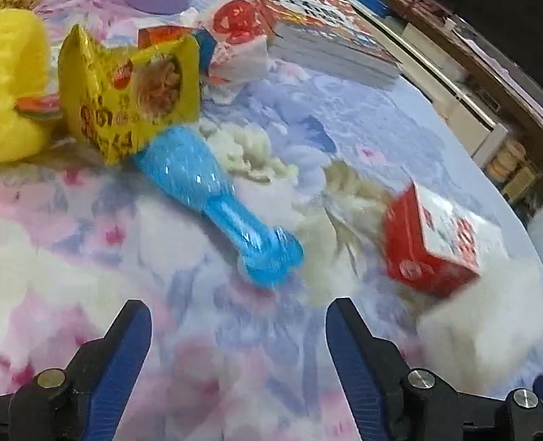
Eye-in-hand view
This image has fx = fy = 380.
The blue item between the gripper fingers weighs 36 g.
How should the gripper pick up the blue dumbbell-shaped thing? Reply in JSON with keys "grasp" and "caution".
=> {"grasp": "close the fingers across the narrow middle", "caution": "avoid dragging the fabric along with it"}
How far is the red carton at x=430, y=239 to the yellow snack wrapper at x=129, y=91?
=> Taking depth into account, the red carton at x=430, y=239 and the yellow snack wrapper at x=129, y=91 are 0.157 meters apart.
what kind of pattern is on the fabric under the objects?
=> floral print
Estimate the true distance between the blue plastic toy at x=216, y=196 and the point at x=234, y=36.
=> The vector from the blue plastic toy at x=216, y=196 to the point at x=234, y=36 has a length of 0.123 meters.
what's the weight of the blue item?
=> 36 g
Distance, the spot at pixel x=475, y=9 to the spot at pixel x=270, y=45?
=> Straight-line distance, the spot at pixel x=475, y=9 to the spot at pixel x=270, y=45: 1.344 meters.
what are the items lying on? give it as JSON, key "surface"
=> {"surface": "patterned fabric"}
